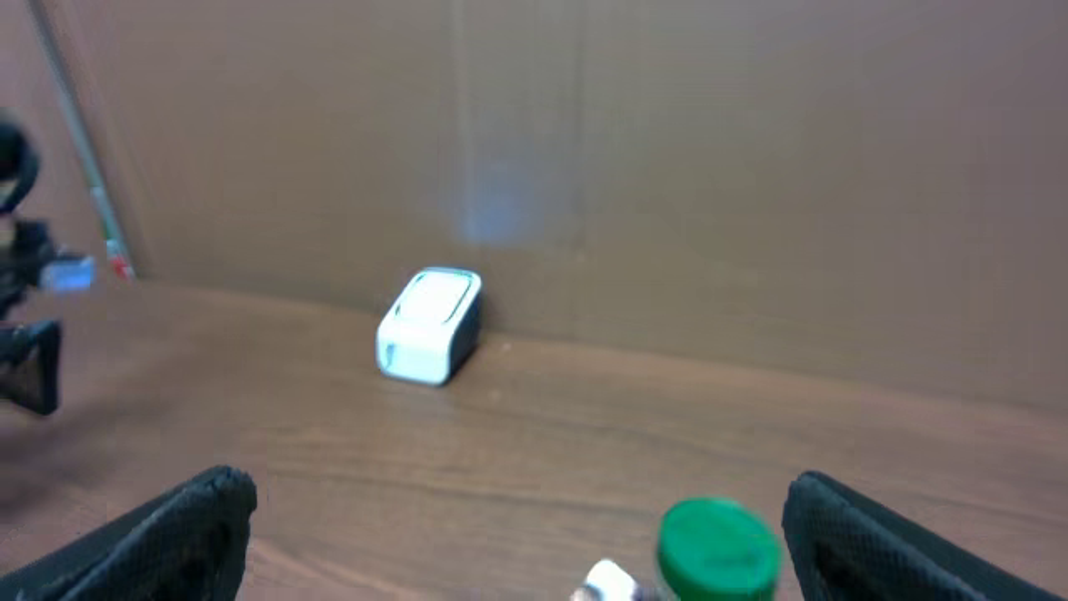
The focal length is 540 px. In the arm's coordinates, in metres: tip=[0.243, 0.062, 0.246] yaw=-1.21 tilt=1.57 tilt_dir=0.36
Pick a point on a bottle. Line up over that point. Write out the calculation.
Bottle: pixel (718, 545)
Where the gripper would land: below the picture
Gap right in the picture ≈ 0.103 m
Gap up in the picture ≈ 0.146 m
Picture right, in the arm's axes = (cos(yaw), sin(yaw)) = (cos(-1.21), sin(-1.21)) = (0.353, -0.936)
Picture up, in the arm's axes = (-sin(yaw), cos(yaw)) = (0.936, 0.353)
Move = gap right × picture right + gap up × picture up = 0.103 × (0.353, -0.936) + 0.146 × (0.936, 0.353) = (0.173, -0.045) m
Target = tip + move = (0.243, 0.062) + (0.173, -0.045) = (0.416, 0.017) m
Distance to move = √(0.173² + (-0.045)²) = 0.179 m
Already lined up (within 0.02 m)? 0.179 ≥ 0.02, so no
